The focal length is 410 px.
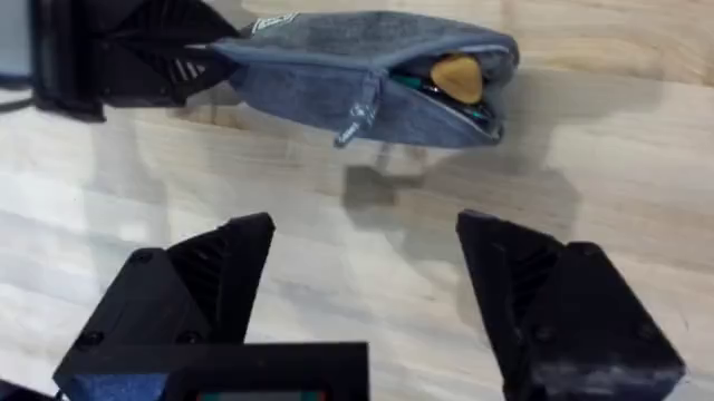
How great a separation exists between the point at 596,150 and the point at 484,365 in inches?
8.25

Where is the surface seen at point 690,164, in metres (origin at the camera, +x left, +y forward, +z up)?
(-0.249, 0.309, 0.023)

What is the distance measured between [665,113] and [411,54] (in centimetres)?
20.4

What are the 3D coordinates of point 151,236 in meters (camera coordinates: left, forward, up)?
(0.220, 0.426, -0.044)

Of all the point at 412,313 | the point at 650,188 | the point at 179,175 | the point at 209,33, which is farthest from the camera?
the point at 179,175

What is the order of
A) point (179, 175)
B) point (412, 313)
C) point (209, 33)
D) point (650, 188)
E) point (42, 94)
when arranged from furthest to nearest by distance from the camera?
point (179, 175) > point (412, 313) > point (650, 188) > point (209, 33) > point (42, 94)

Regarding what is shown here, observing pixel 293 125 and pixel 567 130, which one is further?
pixel 293 125

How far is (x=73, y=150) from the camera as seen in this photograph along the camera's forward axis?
432 mm

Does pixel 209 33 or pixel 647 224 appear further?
pixel 647 224

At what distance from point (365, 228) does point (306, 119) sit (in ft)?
0.369

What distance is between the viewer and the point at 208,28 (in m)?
0.295

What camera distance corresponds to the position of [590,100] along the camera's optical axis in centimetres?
31.7

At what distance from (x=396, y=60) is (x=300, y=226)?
0.188m

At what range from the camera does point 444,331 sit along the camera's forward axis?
373 mm

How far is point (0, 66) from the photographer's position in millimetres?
250

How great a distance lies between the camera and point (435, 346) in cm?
37.7

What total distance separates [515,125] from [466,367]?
0.221 meters

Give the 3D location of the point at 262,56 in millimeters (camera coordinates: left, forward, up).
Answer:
(67, 278, 94)

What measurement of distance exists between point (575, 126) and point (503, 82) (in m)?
0.074

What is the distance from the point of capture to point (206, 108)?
0.390 m

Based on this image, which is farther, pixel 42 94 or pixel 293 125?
pixel 293 125

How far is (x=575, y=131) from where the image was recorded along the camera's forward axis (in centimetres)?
32.3

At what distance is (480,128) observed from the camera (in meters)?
0.299
